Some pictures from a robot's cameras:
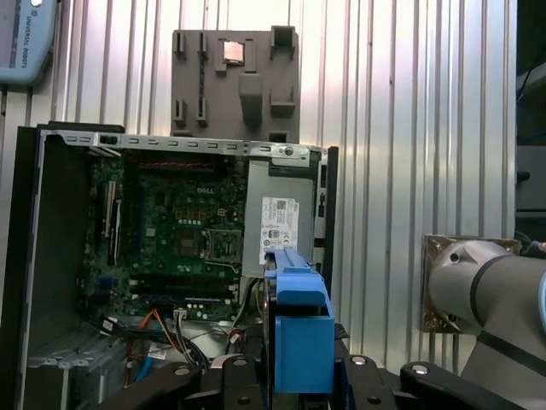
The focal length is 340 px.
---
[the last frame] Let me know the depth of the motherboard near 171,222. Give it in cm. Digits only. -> 52.9
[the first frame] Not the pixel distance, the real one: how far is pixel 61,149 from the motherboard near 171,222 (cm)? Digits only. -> 18.0
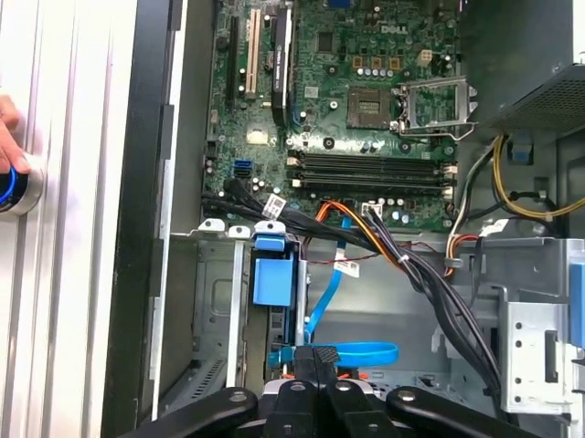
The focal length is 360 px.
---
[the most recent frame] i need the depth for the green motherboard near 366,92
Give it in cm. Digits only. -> 35.8
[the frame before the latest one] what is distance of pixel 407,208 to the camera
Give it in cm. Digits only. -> 56.4
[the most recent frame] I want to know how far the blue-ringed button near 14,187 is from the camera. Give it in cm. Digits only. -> 34.9
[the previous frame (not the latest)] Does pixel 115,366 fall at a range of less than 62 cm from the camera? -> yes
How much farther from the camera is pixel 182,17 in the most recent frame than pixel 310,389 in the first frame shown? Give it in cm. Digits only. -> 9.4
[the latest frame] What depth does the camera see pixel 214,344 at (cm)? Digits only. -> 35.6
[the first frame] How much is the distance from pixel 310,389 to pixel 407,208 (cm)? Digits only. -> 50.1
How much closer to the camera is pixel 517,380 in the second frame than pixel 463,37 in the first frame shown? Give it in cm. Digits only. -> 38.3
